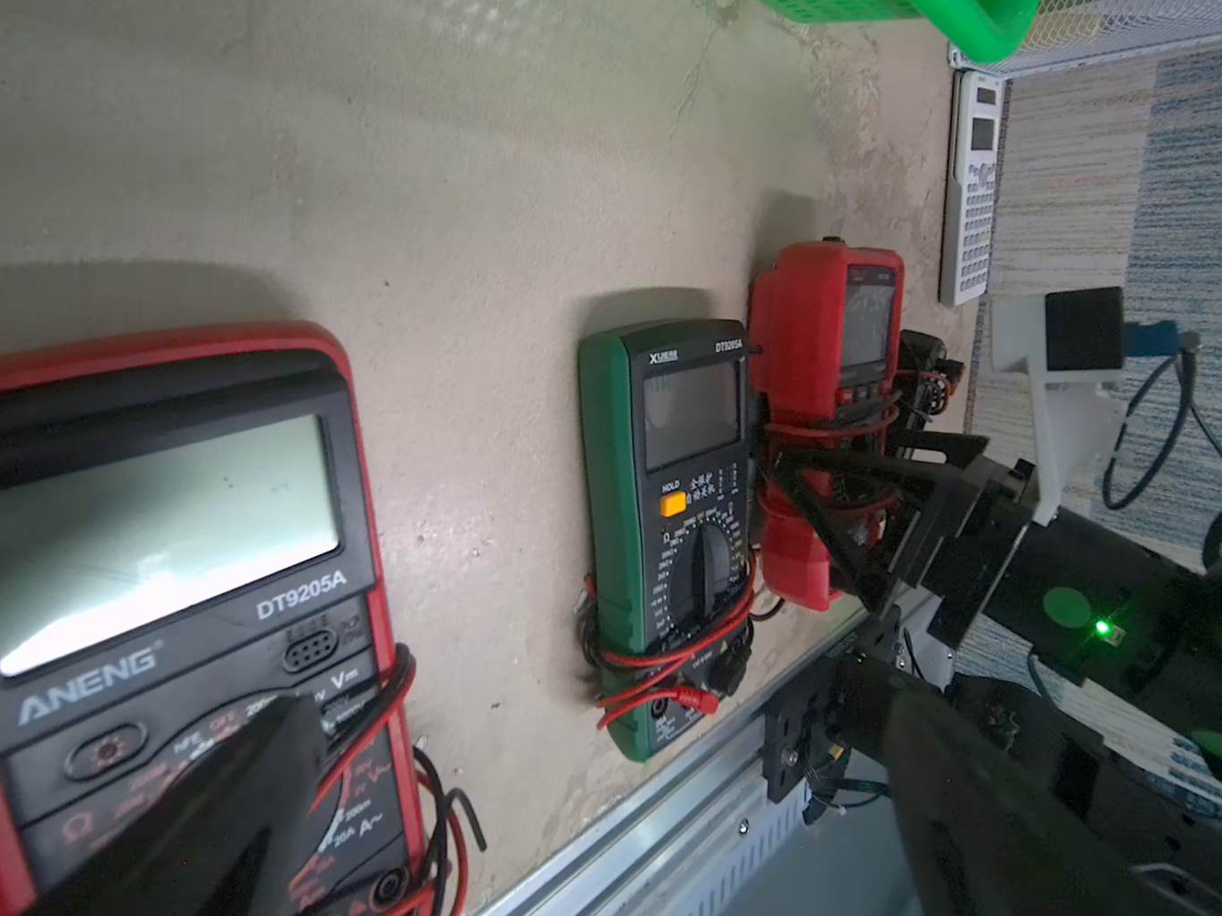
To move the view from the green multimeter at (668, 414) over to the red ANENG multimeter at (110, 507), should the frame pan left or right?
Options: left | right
left
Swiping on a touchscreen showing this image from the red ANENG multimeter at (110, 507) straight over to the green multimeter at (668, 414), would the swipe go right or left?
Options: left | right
right
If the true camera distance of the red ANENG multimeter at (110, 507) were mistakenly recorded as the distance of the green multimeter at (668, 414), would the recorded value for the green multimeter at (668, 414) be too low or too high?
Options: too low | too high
too low
